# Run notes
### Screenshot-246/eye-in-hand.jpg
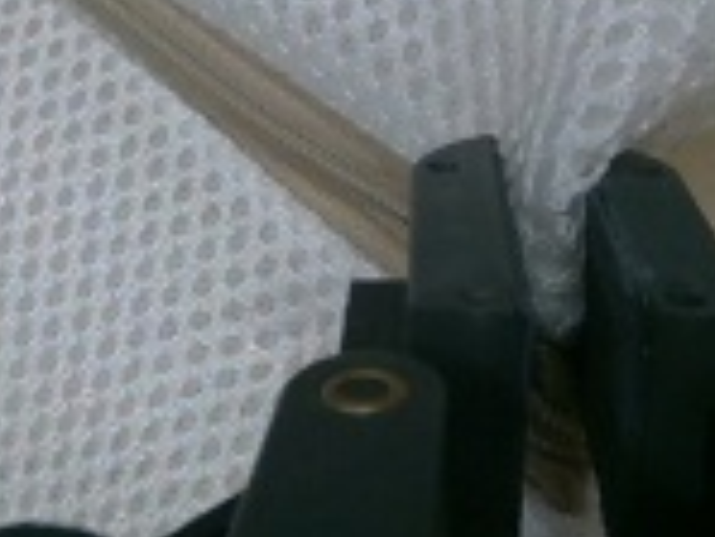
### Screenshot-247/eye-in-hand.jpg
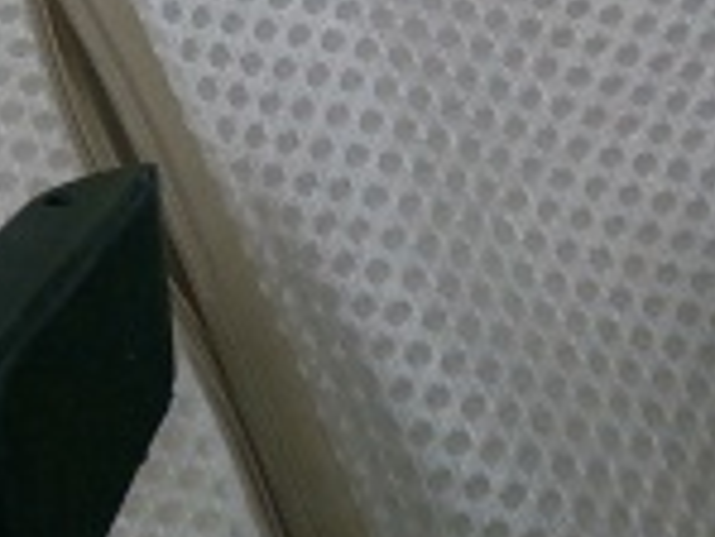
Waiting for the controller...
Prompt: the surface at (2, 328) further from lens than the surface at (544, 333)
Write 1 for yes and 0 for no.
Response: 0

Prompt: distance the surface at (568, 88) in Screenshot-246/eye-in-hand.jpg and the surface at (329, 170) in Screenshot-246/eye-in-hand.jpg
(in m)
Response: 0.048 metres

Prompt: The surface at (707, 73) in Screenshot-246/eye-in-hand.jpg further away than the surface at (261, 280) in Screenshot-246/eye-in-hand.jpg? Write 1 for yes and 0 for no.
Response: 0

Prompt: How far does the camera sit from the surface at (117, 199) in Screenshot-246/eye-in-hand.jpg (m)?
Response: 0.151 metres

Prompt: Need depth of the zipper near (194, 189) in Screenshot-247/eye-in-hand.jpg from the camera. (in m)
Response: 0.153 metres

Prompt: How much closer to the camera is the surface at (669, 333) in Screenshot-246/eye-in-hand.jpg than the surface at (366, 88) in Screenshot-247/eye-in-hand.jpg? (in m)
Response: 0.078 metres

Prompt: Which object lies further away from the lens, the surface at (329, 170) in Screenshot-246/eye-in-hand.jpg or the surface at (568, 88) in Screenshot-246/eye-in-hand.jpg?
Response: The surface at (329, 170) in Screenshot-246/eye-in-hand.jpg

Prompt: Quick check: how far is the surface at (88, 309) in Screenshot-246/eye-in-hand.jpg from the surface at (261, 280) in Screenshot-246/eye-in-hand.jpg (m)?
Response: 0.026 metres

